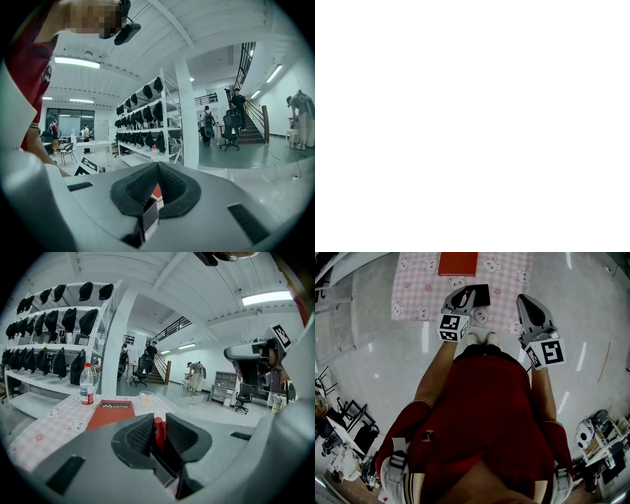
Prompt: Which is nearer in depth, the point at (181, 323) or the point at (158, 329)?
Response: That would be the point at (181, 323).

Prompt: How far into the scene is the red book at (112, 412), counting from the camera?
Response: Looks like 0.9 feet.

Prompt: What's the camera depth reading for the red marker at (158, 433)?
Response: The depth is 0.3 feet.

